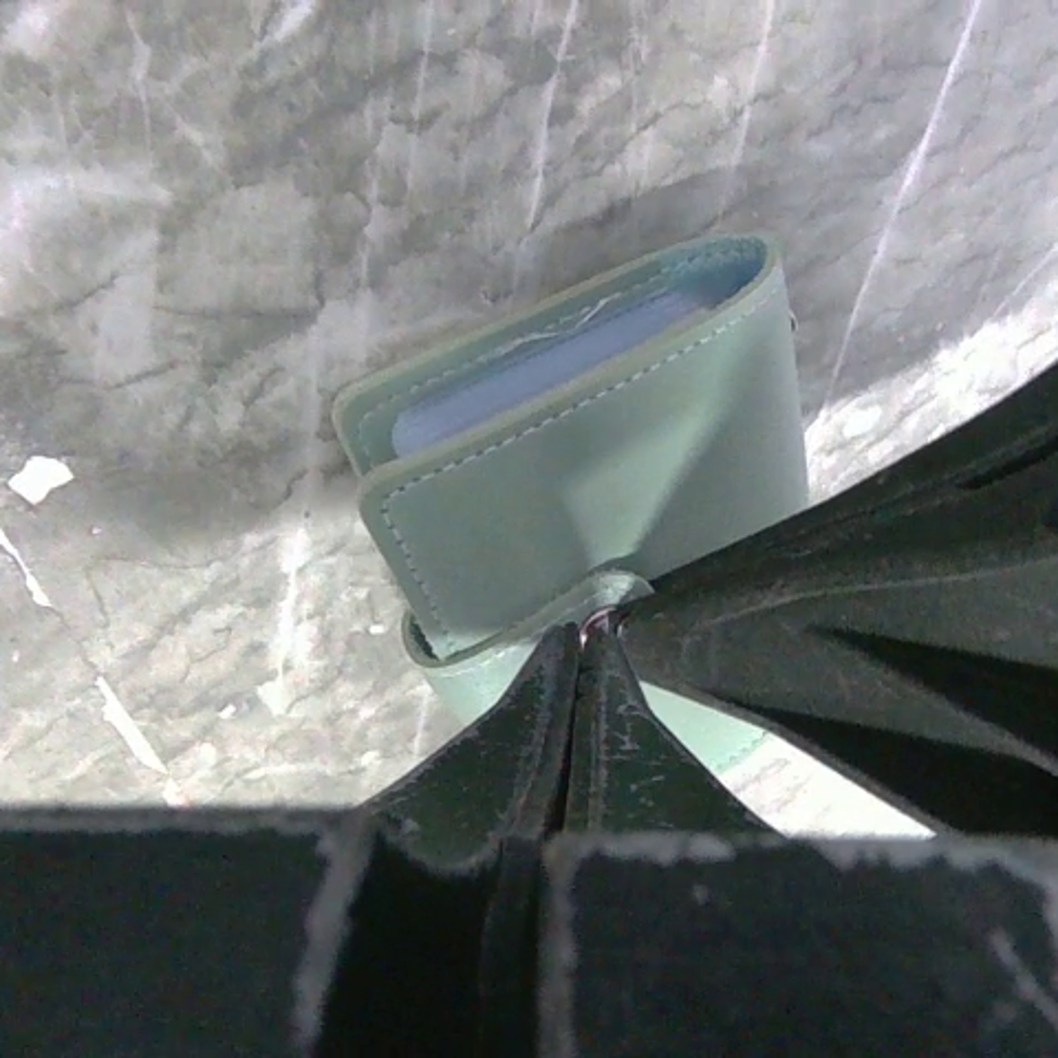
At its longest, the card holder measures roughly 7.2 centimeters.
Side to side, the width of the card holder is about 4.7 centimeters.
